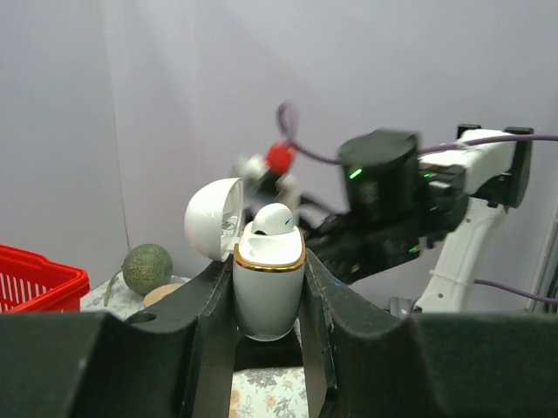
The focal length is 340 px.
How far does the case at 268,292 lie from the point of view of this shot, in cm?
9.8
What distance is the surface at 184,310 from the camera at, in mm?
79
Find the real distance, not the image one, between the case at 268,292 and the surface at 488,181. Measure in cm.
50.3
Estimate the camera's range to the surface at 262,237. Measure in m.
0.111
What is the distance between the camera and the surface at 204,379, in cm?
6.6
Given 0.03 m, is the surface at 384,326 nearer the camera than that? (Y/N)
N.
